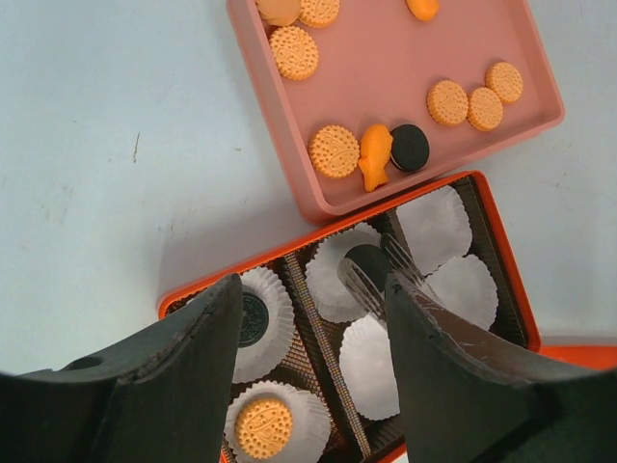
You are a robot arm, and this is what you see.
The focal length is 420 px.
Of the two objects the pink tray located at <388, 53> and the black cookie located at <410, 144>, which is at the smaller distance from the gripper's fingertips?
The black cookie
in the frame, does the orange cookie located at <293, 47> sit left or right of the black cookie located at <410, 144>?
Left
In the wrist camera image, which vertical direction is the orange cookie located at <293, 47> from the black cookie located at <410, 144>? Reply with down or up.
Up
